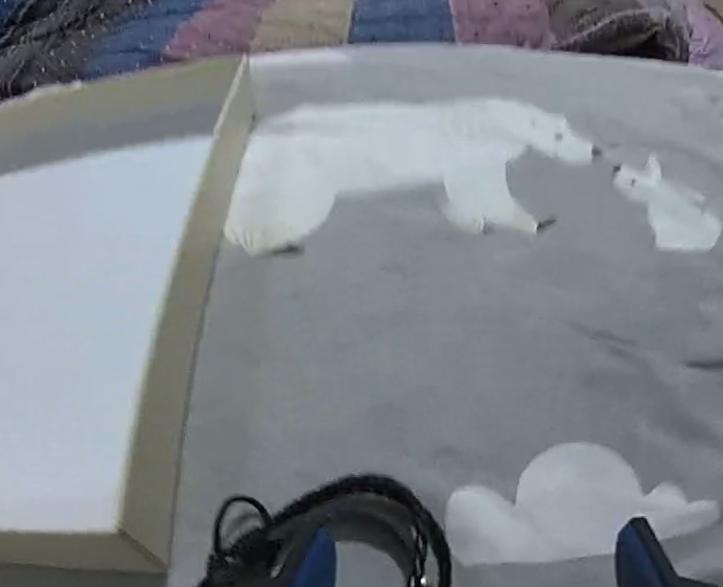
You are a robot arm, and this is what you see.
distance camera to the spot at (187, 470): 171mm.
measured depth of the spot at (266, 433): 178mm.
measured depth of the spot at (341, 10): 945mm.
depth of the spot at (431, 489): 160mm.
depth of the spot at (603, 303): 199mm.
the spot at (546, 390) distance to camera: 178mm.
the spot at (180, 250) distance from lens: 190mm.
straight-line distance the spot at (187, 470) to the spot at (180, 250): 70mm.
